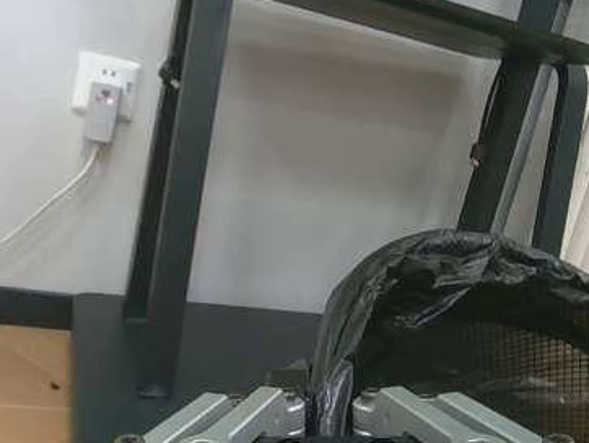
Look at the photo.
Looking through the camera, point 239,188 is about 104.1 centimeters away.
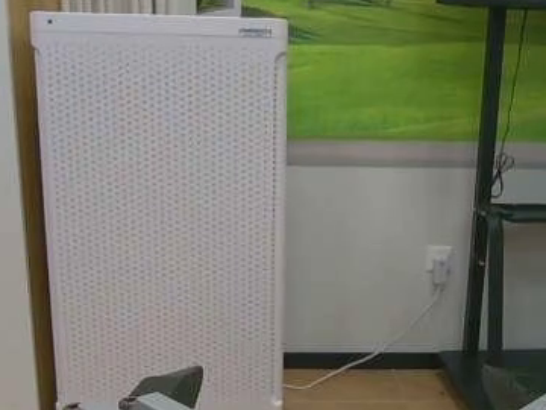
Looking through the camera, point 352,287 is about 196.0 centimeters away.
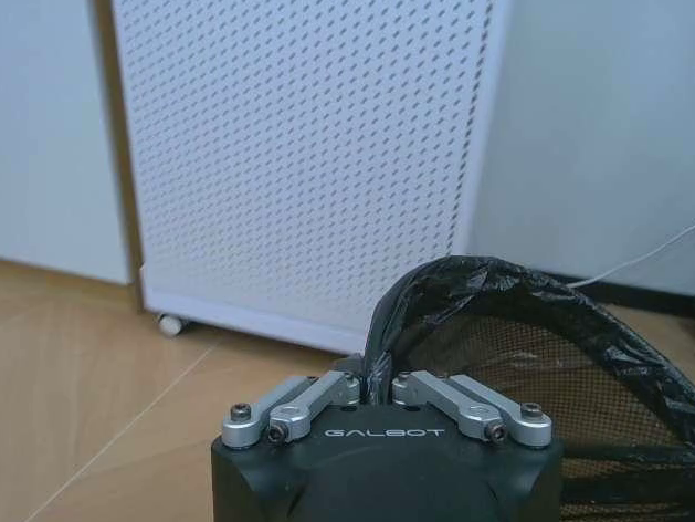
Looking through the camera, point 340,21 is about 54.8 centimeters away.
